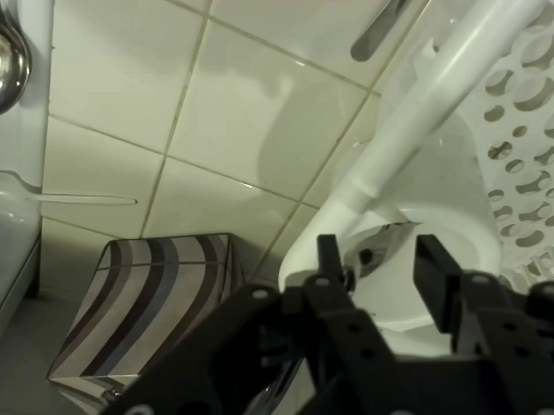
Between the spot at pixel x=283, y=170 and the spot at pixel x=457, y=243, the one more in the foreground is the spot at pixel x=457, y=243.
From the viewpoint of this photo, the spot at pixel x=138, y=208 is 36.6 centimetres away.
The range from the camera to the spot at pixel x=492, y=244 is 22.1 centimetres.
From the viewpoint of this photo, the spot at pixel x=332, y=25 is 24.9 centimetres away.
The 3D distance between the spot at pixel x=73, y=148 and the spot at pixel x=344, y=294 comes to 27.6 centimetres.
Of the pair the spot at pixel x=344, y=294 and the spot at pixel x=73, y=148, the one farther out is the spot at pixel x=73, y=148.
